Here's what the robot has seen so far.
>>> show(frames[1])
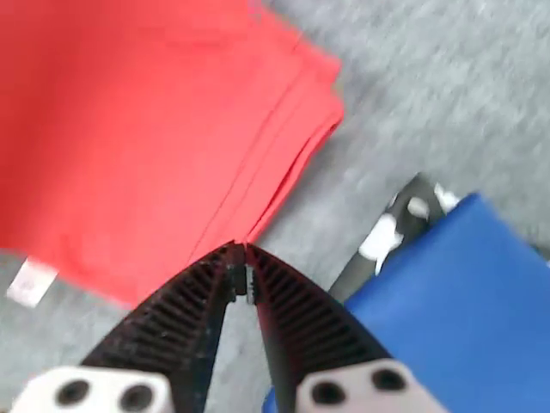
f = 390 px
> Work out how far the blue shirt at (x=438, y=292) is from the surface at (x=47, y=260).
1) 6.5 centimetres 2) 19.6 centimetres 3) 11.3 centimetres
2
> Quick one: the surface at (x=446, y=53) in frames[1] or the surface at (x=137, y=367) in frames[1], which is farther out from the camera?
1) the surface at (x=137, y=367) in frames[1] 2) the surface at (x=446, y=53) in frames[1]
2
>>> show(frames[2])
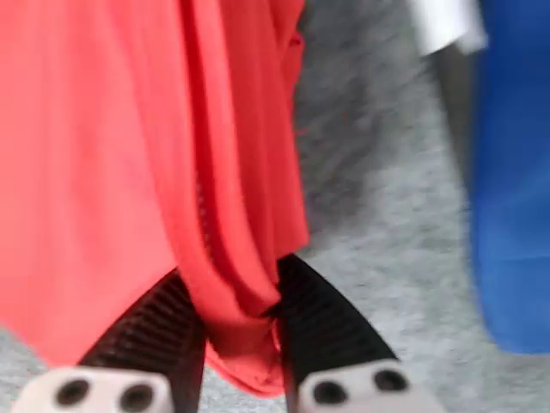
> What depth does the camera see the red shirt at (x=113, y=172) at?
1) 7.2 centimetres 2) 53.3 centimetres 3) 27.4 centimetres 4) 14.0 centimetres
4
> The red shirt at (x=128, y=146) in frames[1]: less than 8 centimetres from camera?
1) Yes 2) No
2
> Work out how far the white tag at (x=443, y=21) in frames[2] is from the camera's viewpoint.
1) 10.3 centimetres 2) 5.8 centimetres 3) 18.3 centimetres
1
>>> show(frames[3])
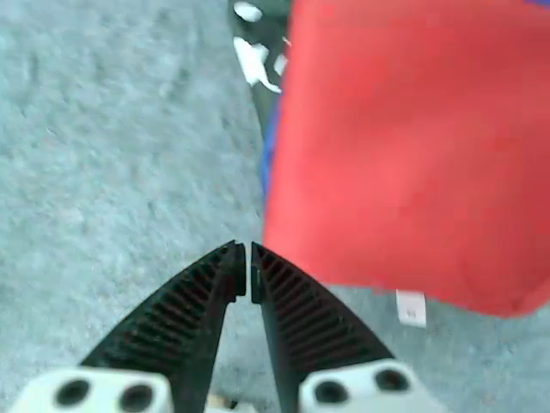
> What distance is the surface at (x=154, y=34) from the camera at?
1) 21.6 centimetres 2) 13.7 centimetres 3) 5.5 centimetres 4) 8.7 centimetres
1
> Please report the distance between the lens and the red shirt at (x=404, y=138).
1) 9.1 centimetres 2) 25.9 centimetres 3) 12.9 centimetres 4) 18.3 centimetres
4
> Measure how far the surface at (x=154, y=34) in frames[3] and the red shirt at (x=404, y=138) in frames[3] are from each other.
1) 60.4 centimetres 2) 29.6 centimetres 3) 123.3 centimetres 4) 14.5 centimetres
4
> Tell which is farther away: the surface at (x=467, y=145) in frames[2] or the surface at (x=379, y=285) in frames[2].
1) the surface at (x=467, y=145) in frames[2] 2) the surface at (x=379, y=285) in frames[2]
2
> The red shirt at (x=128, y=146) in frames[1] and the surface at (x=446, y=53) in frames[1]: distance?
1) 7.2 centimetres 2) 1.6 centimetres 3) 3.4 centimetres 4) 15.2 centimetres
4
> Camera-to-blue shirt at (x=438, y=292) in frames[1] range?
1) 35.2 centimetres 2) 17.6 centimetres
2
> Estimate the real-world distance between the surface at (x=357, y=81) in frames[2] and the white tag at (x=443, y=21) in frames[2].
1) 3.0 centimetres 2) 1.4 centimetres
1
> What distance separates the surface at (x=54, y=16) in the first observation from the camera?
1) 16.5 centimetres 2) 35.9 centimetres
1
